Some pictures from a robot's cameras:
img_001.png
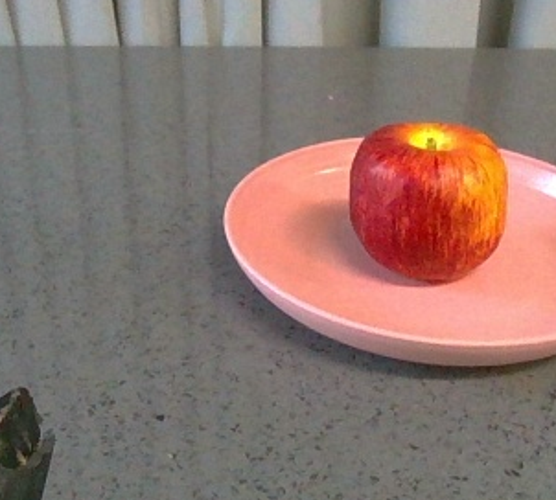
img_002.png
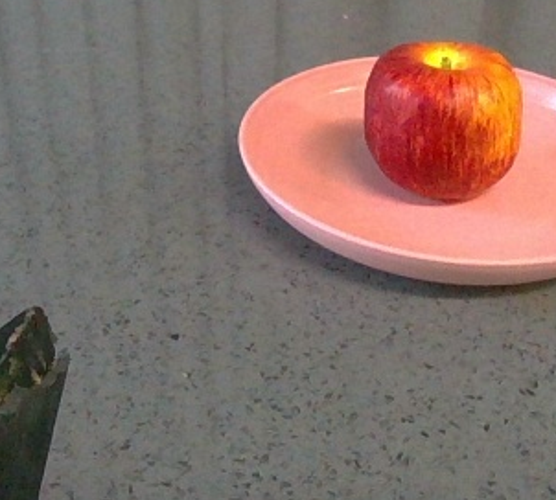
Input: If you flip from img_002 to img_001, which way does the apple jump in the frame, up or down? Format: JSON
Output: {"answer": "down"}
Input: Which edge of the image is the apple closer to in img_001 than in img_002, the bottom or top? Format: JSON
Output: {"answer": "bottom"}
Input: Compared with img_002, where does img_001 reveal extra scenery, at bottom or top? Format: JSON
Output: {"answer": "top"}
